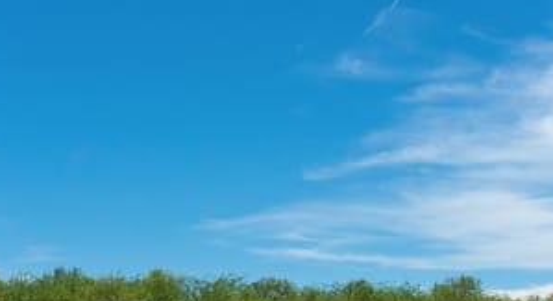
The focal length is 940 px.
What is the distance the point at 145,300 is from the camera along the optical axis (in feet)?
127

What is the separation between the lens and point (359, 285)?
5107 centimetres

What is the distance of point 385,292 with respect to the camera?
50772mm

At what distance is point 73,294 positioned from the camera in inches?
1703

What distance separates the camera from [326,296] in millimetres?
49254
